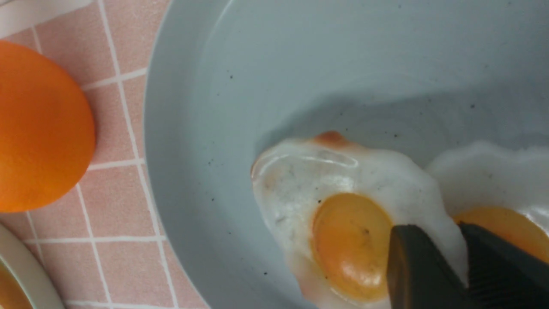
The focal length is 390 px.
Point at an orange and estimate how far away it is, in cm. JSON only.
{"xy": [46, 119], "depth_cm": 16.8}
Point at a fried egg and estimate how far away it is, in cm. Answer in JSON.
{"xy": [338, 190], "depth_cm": 13.4}
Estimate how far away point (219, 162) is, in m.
0.175
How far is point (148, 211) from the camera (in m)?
0.203
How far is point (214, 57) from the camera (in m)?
0.161
